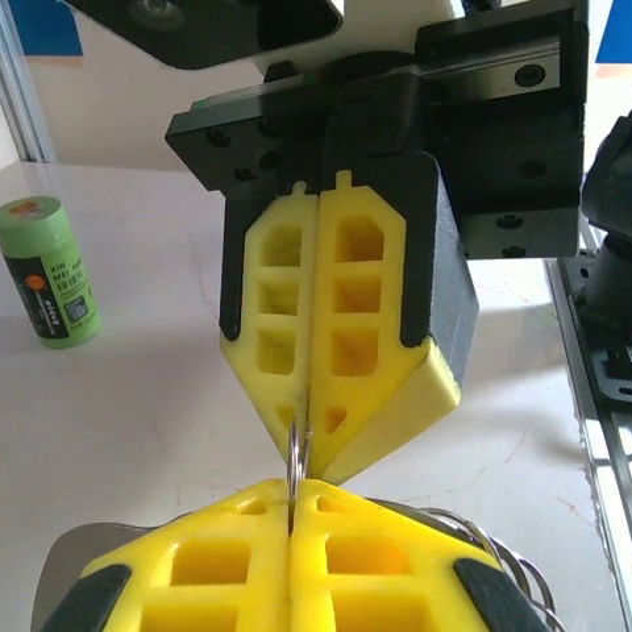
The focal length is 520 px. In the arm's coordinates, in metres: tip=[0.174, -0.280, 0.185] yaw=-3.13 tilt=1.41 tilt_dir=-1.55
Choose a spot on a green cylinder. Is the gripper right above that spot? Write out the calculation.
Green cylinder: at (29, 227)
Where the gripper would land: below the image
Offset right in the image: about -0.177 m
Offset up in the image: about 0.256 m
Image right, in the arm's axes = (cos(yaw), sin(yaw)) = (cos(-3.13), sin(-3.13)) = (-1.000, -0.012)
Image up, in the arm's axes = (-sin(yaw), cos(yaw)) = (0.012, -1.000)
Move = offset right * image right + offset up * image up = -0.177 * (-1.000, -0.012) + 0.256 * (0.012, -1.000) = (0.180, -0.254) m
New position = tip + move = (0.174, -0.280) + (0.180, -0.254) = (0.354, -0.534) m
Distance to move = sqrt(0.180^2 + (-0.254)^2) = 0.311 m
Lined up (within 0.02 m)? 0.311 >= 0.02, so no
